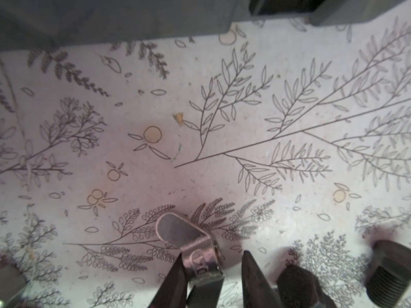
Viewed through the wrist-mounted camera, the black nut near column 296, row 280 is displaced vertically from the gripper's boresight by 0.009 m down.
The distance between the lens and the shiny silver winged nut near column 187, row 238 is 0.088 m.
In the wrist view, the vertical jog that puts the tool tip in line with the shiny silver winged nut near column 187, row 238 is 0.015 m up.
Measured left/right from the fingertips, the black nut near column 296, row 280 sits 0.045 m to the right.
